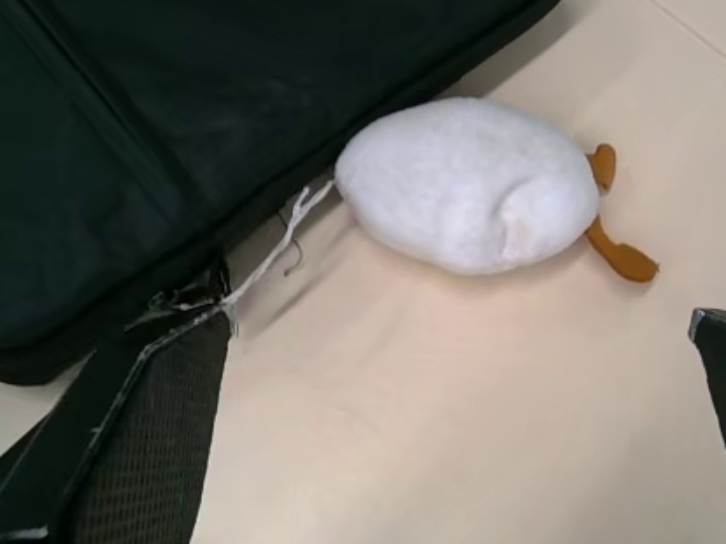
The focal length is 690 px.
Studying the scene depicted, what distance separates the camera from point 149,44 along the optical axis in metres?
0.241

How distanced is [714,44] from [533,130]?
0.128 m

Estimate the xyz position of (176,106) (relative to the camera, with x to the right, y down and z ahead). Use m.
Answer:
(-0.061, -0.054, 0.232)

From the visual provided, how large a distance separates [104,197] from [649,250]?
19.3 cm

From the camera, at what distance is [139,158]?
0.223m

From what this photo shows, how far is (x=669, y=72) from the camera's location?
297 mm

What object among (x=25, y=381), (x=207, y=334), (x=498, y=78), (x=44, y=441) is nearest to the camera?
(x=44, y=441)

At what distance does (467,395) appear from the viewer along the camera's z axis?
0.775 ft

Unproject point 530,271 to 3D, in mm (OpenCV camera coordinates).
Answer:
(62, 0, 255)

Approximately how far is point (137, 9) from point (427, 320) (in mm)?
149

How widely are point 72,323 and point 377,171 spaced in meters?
0.107

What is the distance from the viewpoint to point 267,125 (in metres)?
0.233

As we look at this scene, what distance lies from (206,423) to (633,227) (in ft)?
0.699

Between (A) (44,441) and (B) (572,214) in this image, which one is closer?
(A) (44,441)

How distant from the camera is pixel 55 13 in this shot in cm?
24.5

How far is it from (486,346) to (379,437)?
1.92 inches

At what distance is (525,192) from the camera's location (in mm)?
234

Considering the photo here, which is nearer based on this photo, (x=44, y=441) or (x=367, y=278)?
(x=44, y=441)

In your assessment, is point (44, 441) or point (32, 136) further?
point (32, 136)

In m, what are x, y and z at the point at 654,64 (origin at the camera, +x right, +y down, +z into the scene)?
(0.129, -0.092, 0.299)

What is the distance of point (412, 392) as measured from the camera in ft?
0.778

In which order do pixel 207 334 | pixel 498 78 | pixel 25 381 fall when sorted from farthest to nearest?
1. pixel 498 78
2. pixel 25 381
3. pixel 207 334

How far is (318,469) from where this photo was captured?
227 mm
